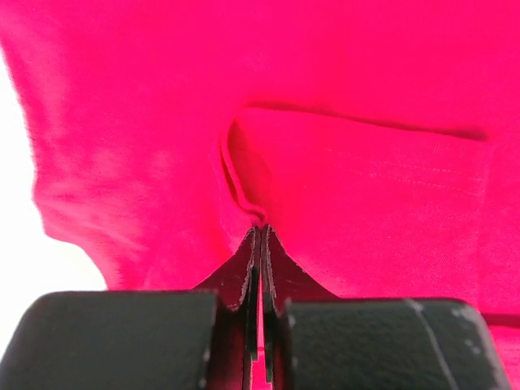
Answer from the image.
Q: Figure out whether the cloth at x=353, y=125 lies left or right of the hand.
A: right
Q: Along the direction of approach, how far does the cloth at x=353, y=125 lie ahead of the tips? Use cm.
A: 2.6
